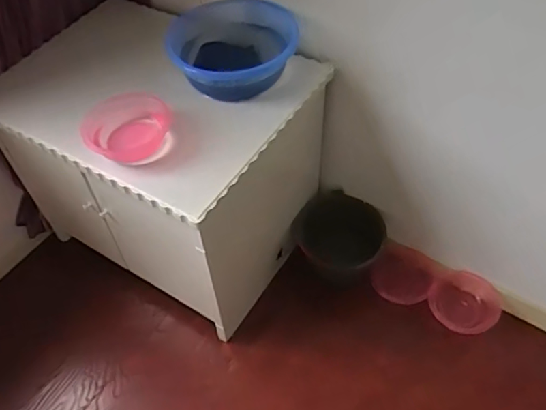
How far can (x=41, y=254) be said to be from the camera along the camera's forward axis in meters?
1.800

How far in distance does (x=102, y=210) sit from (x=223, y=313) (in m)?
0.489

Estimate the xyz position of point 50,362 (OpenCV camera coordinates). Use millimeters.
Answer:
(-722, 511, 1554)

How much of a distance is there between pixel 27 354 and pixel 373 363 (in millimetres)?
1110

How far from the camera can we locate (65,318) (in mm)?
1650

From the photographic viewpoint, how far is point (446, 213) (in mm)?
1663

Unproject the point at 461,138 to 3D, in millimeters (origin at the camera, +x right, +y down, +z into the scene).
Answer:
(583, -206, 1597)

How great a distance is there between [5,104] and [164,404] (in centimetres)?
97.1

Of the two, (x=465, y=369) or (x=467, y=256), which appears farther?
(x=467, y=256)

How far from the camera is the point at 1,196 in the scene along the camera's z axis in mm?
1616

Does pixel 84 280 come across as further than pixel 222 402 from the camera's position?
Yes

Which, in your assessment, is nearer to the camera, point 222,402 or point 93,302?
point 222,402

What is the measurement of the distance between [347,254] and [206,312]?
0.502 meters

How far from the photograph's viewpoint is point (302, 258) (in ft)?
5.507

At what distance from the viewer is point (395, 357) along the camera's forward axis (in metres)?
1.512

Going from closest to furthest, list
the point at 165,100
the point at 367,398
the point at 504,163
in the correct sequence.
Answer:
1. the point at 165,100
2. the point at 367,398
3. the point at 504,163

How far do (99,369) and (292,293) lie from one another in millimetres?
674

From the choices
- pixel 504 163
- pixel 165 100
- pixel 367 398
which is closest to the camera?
pixel 165 100

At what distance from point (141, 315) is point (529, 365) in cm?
122.5

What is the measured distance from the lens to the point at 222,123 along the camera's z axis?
4.069 feet

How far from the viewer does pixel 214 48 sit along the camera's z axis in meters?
1.386

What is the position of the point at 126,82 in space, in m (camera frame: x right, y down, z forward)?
(-0.373, -0.308, 1.258)

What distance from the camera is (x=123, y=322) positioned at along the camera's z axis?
1633 millimetres
